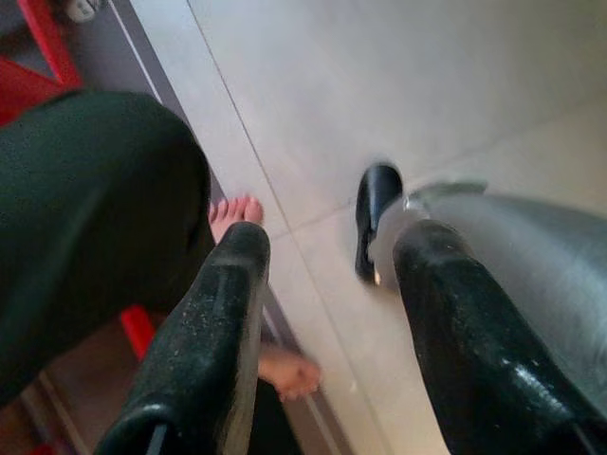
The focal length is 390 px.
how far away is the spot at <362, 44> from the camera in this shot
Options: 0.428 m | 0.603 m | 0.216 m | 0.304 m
0.603 m
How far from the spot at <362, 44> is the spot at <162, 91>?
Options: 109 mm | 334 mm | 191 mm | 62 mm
334 mm
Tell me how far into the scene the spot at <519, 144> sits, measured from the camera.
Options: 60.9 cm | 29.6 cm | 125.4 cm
60.9 cm
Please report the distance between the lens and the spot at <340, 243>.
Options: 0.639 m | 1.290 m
0.639 m
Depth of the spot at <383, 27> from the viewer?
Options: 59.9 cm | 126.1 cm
59.9 cm
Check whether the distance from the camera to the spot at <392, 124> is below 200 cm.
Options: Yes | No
Yes
